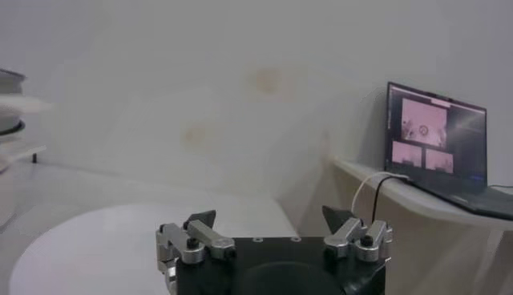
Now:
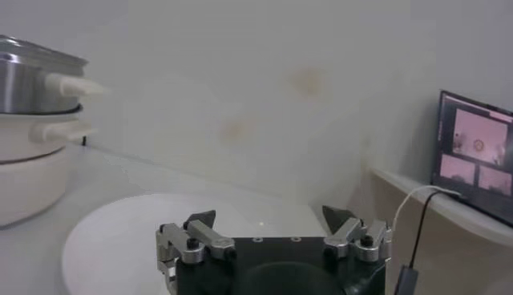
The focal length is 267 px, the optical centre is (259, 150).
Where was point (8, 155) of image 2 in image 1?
out of view
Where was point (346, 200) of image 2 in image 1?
[311, 193]
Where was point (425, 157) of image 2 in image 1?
[379, 145]
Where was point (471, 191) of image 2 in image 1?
[419, 173]
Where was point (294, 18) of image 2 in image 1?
[245, 19]
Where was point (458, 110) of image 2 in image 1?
[404, 99]
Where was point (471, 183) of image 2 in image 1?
[419, 165]
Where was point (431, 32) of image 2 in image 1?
[375, 28]
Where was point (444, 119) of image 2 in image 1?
[392, 108]
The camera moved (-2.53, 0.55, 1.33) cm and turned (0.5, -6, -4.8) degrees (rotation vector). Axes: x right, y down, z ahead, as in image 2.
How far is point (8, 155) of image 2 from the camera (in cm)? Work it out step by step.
Same point in image 1: out of view, so can't triangulate
Depth by eye ≈ 30.4 cm
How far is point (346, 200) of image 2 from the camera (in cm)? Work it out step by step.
Same point in image 1: (311, 193)
Lens distortion: small
With the camera's turn undone = (311, 193) rotated by (-0.5, 6, 4.8) degrees = (337, 202)
Parallax in x = 337 − 346 = -9 px, too small to triangulate
Depth by eye ≈ 78.4 cm
